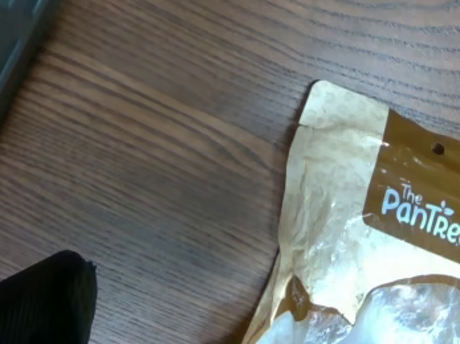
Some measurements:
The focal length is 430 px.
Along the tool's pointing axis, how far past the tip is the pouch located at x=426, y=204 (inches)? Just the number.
4.3

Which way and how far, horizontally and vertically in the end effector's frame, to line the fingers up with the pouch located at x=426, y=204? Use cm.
right by 6.8, down by 6.0

